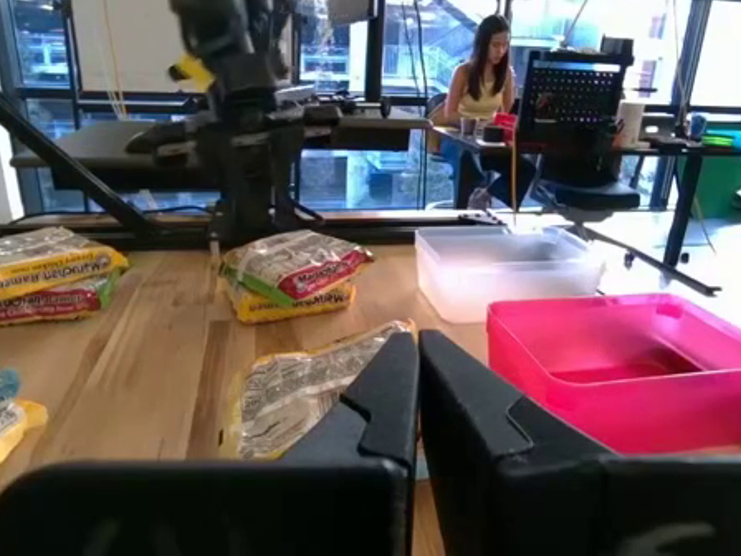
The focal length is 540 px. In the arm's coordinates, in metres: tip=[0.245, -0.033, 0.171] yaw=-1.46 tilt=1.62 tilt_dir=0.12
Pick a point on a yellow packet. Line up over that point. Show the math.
Yellow packet: at (255, 308)
Going straight down, the gripper lands: below the image
Error right in the image ≈ -0.118 m
Error up in the image ≈ 0.393 m
Image right, in the arm's axes = (cos(yaw), sin(yaw)) = (cos(-1.46), sin(-1.46)) = (0.111, -0.994)
Image up, in the arm's axes = (-sin(yaw), cos(yaw)) = (0.994, 0.111)
Move = error right × image right + error up × image up = -0.118 × (0.111, -0.994) + 0.393 × (0.994, 0.111) = (0.378, 0.161) m
New position = tip + move = (0.245, -0.033) + (0.378, 0.161) = (0.623, 0.128) m
Length of the move = √(0.378² + 0.161²) = 0.411 m
Lined up before the move (within 0.02 m)? 0.411 ≥ 0.02, so no
